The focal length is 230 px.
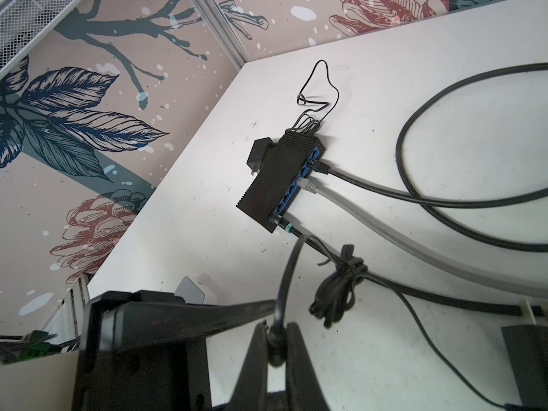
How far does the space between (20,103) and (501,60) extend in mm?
803

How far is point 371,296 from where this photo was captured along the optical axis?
22.1cm

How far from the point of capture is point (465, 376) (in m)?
0.16

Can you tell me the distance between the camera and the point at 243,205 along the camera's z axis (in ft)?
1.11

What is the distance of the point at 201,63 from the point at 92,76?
27.4 cm

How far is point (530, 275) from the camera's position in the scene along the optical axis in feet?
0.56

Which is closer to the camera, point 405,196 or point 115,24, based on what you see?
point 405,196

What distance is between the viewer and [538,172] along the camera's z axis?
0.19 meters

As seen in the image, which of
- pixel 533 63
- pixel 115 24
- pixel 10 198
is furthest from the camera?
pixel 115 24

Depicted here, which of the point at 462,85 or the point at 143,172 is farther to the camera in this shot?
the point at 143,172

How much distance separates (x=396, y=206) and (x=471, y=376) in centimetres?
14.1

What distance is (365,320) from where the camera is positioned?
0.21m

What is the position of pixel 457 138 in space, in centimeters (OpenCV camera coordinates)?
(19.8, -6.7, 24.5)

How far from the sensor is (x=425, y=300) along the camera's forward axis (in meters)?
0.20

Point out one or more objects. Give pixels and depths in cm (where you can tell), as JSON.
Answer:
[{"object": "grey plug", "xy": [311, 185], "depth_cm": 30.5}, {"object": "black cable", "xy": [285, 277]}, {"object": "black plug", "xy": [321, 167], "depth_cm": 30.9}, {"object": "teal-tipped plug", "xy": [285, 226], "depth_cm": 29.7}]

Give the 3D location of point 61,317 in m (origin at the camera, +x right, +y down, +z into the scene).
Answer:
(-0.512, 0.252, 0.565)

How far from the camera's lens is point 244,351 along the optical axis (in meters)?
0.27

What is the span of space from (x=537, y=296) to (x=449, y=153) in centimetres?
13.8
